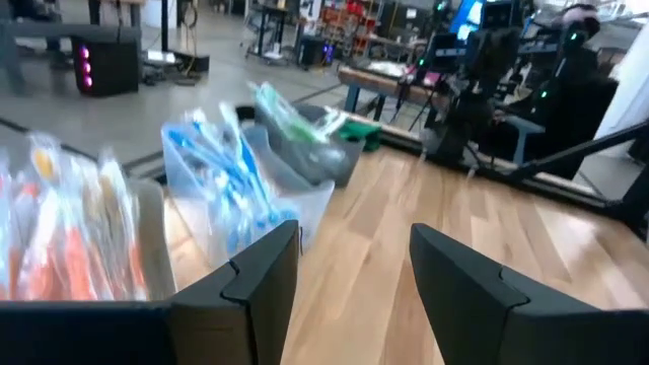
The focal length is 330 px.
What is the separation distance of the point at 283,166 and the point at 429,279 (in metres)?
0.410

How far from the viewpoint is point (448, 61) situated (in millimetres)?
574

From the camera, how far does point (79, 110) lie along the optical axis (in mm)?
2513

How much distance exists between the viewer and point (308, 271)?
0.339 metres

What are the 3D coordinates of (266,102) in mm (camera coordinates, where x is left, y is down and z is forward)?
(99, -135, 537)

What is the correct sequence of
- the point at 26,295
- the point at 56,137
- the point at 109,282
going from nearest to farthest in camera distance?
the point at 26,295 < the point at 109,282 < the point at 56,137

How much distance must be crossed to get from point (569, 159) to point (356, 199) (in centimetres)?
49.2

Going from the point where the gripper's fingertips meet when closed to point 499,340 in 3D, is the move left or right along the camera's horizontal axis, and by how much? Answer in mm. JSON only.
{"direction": "right", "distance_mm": 22}

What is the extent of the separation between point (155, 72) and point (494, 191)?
3956 mm

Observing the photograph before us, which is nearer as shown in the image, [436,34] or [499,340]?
[499,340]

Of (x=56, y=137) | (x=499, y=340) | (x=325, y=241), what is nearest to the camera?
(x=499, y=340)

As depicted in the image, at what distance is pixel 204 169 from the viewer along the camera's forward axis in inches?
15.84

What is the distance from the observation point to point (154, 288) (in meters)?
0.226

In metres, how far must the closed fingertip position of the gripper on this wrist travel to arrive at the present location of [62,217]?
0.216

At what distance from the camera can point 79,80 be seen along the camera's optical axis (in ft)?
9.386

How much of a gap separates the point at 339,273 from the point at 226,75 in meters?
4.434

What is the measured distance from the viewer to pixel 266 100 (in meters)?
0.538

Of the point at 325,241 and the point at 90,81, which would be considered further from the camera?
the point at 90,81

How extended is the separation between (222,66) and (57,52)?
1.898 metres

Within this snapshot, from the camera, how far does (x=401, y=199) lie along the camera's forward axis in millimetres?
518

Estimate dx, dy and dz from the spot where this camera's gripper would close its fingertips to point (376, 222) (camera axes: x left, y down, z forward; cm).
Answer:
(-5.8, 3.1, 33.5)

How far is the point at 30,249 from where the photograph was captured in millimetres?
193

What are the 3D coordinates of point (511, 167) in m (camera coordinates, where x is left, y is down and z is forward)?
(-0.394, -0.037, 0.694)

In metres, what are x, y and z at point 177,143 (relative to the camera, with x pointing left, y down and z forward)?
(0.176, -0.049, 0.387)

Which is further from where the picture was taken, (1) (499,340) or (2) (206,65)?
(2) (206,65)

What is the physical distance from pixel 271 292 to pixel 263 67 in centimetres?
545.8

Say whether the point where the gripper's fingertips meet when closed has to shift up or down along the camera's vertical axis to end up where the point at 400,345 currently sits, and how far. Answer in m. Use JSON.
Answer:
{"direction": "down", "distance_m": 0.120}
